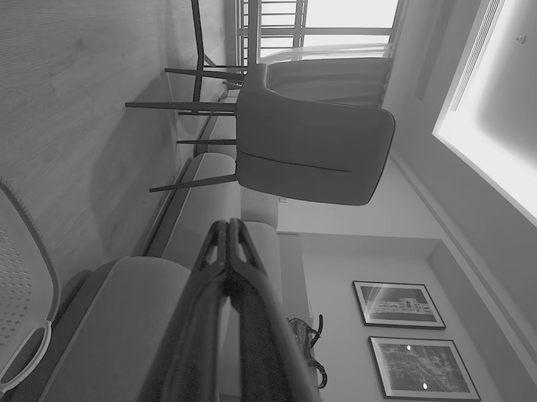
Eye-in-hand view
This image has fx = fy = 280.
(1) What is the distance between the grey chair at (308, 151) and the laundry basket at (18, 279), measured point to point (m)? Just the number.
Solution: 0.87
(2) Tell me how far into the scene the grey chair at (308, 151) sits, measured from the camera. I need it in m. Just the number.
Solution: 0.99
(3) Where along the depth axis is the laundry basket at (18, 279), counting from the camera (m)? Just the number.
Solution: 0.41
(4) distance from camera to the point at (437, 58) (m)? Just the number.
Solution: 3.01
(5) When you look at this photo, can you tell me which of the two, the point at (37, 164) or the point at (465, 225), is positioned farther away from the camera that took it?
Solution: point at (465, 225)
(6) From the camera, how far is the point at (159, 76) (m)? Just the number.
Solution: 1.22
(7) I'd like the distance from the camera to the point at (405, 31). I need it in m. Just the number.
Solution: 3.04
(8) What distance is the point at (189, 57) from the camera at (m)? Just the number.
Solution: 1.67
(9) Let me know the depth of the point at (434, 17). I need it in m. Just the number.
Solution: 2.95
